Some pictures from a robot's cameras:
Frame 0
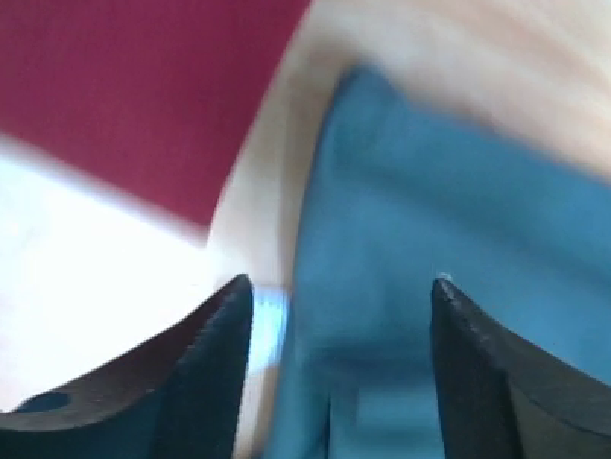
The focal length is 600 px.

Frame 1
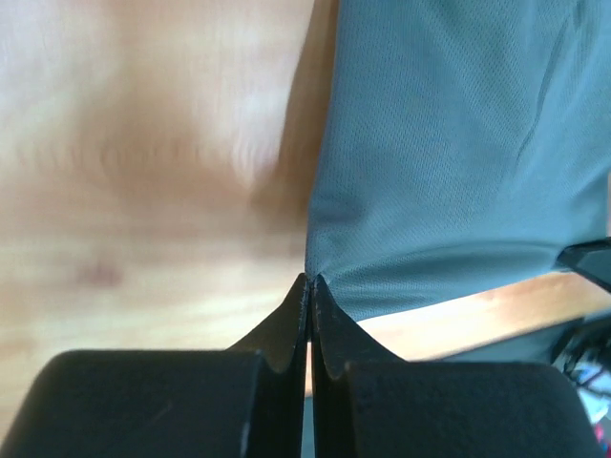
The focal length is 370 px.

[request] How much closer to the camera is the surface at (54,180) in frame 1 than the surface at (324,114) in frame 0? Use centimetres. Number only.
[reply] 9.0
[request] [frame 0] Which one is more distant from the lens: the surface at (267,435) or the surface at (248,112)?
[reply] surface at (267,435)
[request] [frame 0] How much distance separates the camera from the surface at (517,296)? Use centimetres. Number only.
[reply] 23.6
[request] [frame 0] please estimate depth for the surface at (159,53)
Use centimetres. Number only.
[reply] 16.0
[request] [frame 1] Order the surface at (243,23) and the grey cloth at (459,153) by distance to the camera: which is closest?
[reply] surface at (243,23)
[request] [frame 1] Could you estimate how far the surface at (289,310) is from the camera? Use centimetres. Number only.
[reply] 10.3
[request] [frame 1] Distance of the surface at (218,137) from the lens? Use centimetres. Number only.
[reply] 13.2
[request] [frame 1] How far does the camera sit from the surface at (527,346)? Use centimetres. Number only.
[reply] 37.0
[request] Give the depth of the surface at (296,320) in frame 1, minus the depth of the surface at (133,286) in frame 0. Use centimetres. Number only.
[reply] -12.4
